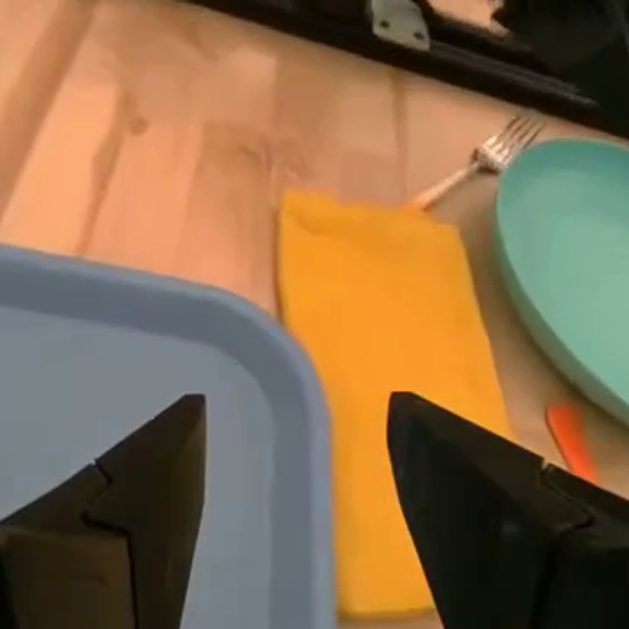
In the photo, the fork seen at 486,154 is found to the right of the gripper.
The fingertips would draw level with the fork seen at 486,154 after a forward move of 34.9 centimetres.
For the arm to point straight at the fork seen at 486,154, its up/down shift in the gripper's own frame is 2.0 centimetres up.
